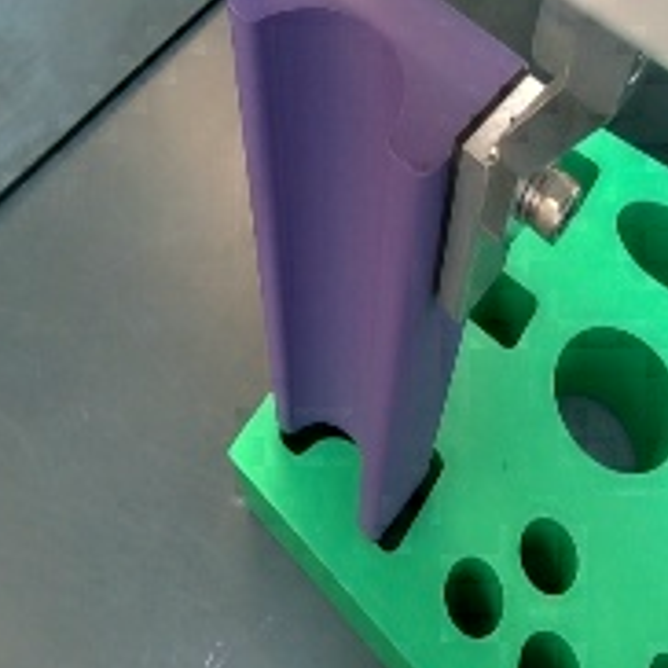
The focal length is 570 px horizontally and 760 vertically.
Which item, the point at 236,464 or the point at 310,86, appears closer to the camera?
the point at 310,86

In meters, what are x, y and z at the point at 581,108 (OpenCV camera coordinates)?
(0.042, -0.029, 0.095)

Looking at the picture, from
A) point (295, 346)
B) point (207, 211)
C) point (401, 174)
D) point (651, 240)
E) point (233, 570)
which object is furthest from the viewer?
point (207, 211)

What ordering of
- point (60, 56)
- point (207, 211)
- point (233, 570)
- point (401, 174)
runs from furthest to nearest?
point (60, 56), point (207, 211), point (233, 570), point (401, 174)

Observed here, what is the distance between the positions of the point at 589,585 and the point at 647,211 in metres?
0.15

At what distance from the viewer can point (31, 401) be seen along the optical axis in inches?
12.51

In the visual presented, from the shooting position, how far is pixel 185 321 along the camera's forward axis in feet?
1.09

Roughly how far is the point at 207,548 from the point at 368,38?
0.704ft

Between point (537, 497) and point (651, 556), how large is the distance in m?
0.04

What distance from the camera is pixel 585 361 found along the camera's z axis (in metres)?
0.28

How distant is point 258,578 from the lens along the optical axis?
0.899 feet

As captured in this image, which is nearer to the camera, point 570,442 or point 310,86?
point 310,86

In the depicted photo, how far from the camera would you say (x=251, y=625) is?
10.46 inches

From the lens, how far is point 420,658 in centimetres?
21.0

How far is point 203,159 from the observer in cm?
38.4

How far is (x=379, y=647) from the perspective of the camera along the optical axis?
237 millimetres

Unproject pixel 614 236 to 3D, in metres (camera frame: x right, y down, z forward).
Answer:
(0.139, -0.036, 0.278)

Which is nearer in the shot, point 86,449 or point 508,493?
point 508,493

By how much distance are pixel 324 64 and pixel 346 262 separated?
0.150 feet

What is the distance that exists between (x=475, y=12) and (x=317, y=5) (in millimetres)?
295

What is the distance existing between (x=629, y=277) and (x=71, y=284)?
311mm

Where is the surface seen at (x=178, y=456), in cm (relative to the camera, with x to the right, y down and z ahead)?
(-8.1, 4.7, 30.1)

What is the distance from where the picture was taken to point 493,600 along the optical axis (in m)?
0.23
